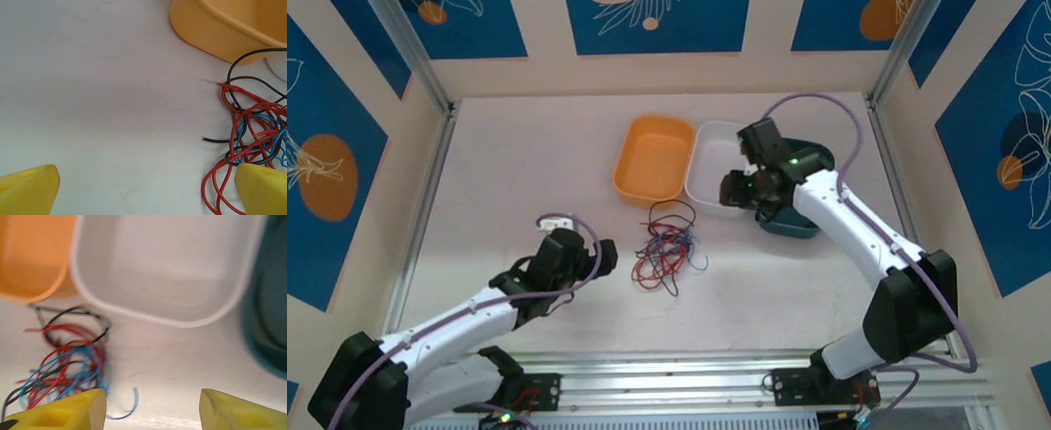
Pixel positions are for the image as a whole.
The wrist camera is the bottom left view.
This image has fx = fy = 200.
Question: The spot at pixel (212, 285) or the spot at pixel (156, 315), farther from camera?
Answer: The spot at pixel (212, 285).

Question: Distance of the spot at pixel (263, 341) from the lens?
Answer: 0.213 m.

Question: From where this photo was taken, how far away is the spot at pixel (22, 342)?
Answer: 0.300 m.

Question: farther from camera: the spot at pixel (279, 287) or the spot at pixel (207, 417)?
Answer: The spot at pixel (279, 287).

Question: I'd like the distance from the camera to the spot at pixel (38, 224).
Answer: 0.283 m.

